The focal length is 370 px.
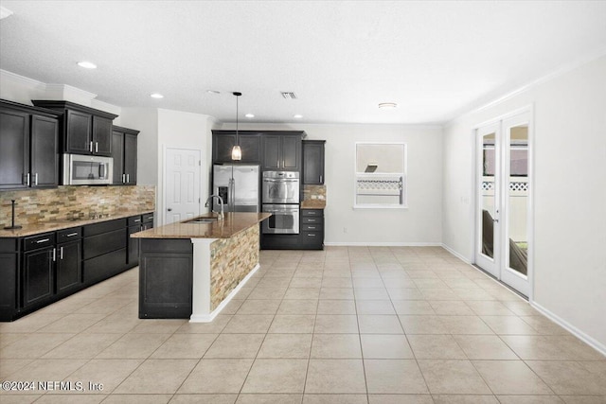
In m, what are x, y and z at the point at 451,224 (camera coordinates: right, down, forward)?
(2.85, 0.44, 7.07)

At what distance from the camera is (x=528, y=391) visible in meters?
2.37

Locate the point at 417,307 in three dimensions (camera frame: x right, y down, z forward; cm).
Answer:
(124, 115, 400)

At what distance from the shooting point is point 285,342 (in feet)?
10.2

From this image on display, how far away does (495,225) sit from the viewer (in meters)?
5.21

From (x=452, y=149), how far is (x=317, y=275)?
3.78 m

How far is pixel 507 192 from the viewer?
191 inches

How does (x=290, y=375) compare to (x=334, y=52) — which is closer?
(x=290, y=375)

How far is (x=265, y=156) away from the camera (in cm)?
716

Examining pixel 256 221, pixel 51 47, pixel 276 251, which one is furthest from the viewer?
pixel 276 251

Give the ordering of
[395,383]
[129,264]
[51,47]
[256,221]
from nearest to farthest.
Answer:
[395,383] < [51,47] < [256,221] < [129,264]

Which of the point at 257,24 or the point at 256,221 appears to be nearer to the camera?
the point at 257,24

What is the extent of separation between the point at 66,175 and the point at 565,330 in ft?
18.4

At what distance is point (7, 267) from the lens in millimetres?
3490

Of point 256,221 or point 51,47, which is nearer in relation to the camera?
point 51,47

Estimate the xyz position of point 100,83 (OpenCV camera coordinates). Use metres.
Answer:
(-2.54, -1.49, 4.62)

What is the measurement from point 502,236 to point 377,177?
3.17m

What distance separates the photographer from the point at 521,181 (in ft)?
14.9

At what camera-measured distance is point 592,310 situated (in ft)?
10.3

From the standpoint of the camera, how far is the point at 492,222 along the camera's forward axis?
537cm

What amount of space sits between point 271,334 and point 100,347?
139 centimetres

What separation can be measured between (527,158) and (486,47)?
5.65ft

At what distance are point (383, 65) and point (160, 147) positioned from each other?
158 inches
